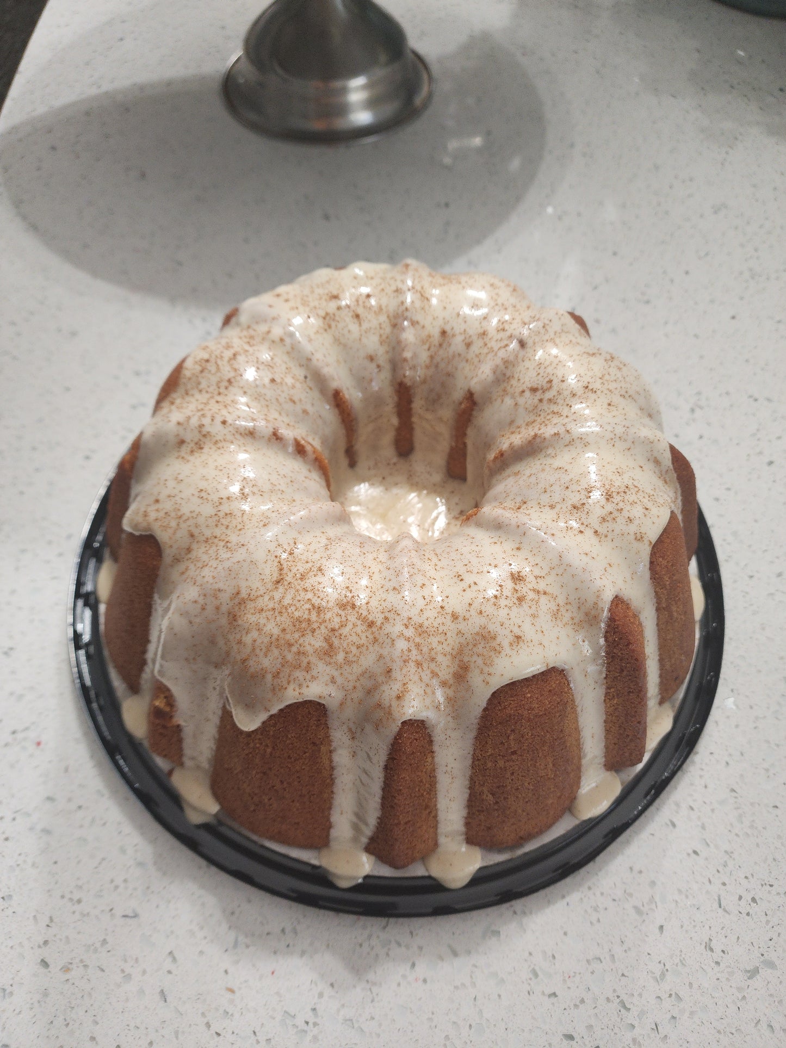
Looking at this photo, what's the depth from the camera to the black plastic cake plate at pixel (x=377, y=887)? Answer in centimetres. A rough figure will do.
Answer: That's 59 centimetres.
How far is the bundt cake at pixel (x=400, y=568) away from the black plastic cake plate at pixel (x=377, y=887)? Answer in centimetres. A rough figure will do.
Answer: Estimated: 14 centimetres.
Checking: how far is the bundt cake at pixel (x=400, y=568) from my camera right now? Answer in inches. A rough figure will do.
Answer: About 22 inches.
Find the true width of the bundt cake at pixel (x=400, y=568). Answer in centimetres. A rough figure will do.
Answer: Looks like 26 centimetres.
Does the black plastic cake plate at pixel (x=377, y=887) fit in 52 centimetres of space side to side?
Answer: Yes.
